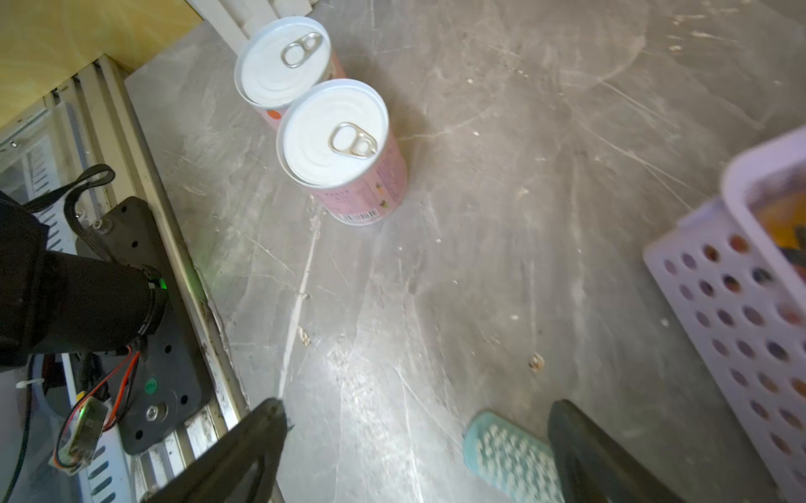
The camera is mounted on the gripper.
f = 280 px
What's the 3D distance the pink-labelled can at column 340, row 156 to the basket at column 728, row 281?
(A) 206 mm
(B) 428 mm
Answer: (A)
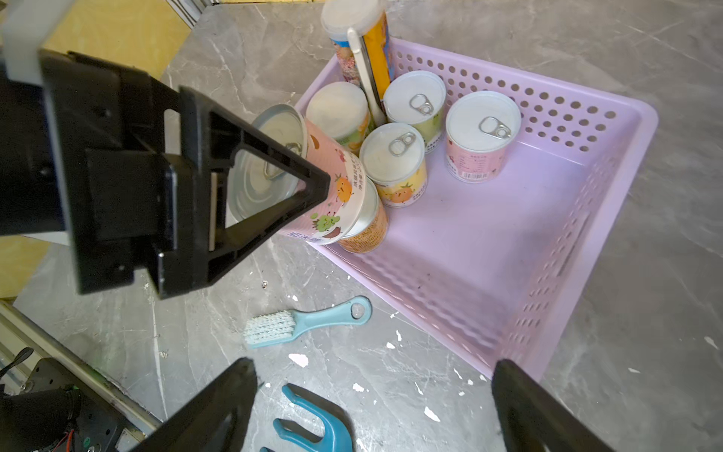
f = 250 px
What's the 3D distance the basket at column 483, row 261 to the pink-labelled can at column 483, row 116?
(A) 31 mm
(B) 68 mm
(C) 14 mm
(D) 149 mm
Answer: (D)
